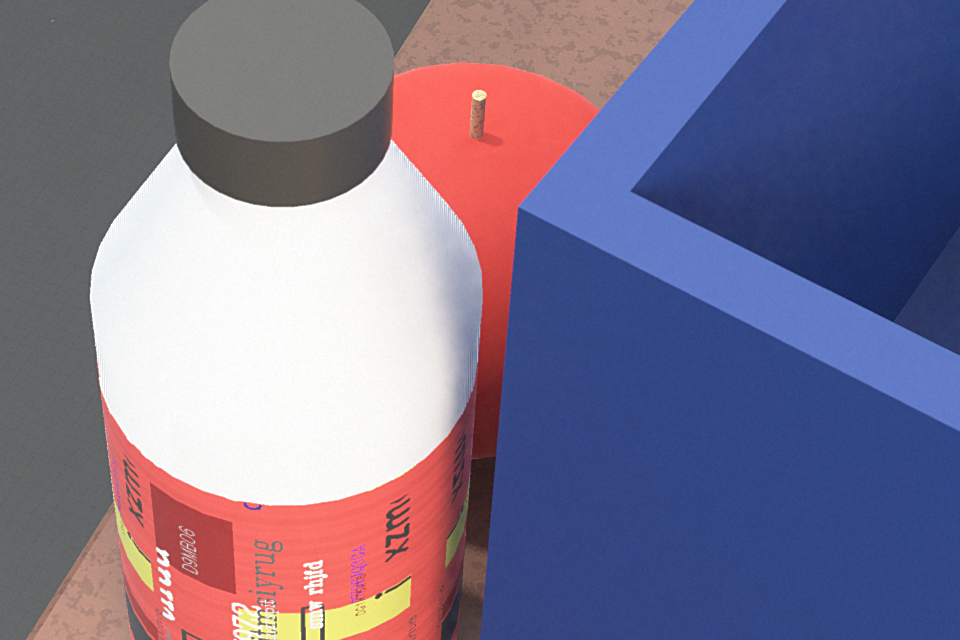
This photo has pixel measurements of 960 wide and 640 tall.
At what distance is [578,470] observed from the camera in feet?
1.087

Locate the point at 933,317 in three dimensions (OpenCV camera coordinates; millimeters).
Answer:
(92, -1, 509)

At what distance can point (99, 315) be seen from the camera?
36.3cm

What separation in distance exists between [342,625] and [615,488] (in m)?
0.079

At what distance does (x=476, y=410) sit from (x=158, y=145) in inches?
47.40

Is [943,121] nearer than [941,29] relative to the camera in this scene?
No

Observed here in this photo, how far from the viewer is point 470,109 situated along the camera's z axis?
44.8 cm

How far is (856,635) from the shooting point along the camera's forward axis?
321mm

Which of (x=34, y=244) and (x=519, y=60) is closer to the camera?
(x=519, y=60)

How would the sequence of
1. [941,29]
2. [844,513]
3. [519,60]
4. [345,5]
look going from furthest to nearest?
[519,60] > [941,29] > [345,5] > [844,513]

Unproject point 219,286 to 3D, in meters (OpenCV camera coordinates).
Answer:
(-0.036, -0.005, 0.344)

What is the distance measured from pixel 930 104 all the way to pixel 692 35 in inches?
5.09

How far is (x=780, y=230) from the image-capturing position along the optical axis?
38.2cm

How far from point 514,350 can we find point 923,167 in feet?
0.531

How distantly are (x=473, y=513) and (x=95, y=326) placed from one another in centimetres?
13.1

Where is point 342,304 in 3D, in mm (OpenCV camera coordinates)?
(-19, -2, 346)

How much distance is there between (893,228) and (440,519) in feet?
0.391

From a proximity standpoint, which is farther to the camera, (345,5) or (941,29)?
(941,29)

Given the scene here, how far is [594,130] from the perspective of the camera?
308 mm

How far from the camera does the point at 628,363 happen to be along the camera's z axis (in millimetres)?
309

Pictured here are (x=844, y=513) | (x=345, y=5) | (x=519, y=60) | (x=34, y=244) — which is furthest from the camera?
(x=34, y=244)

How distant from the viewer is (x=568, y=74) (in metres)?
0.551

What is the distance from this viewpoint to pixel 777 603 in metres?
0.326
